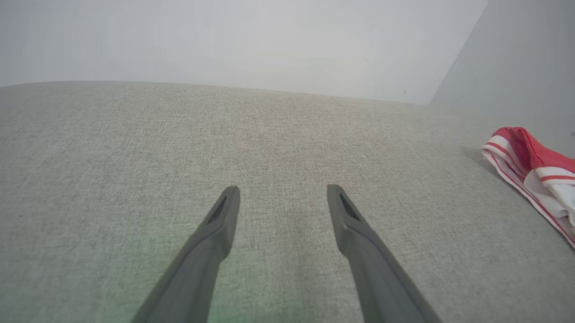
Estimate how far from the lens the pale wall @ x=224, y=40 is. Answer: 43.6 centimetres
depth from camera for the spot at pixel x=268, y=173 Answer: 17.2 centimetres
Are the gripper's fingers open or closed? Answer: Open, with a gap between them
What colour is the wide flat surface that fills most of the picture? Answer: Greyish beige
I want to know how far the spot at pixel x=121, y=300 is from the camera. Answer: 10.0 centimetres
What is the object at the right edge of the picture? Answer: It is a crumpled red and white striped cloth.
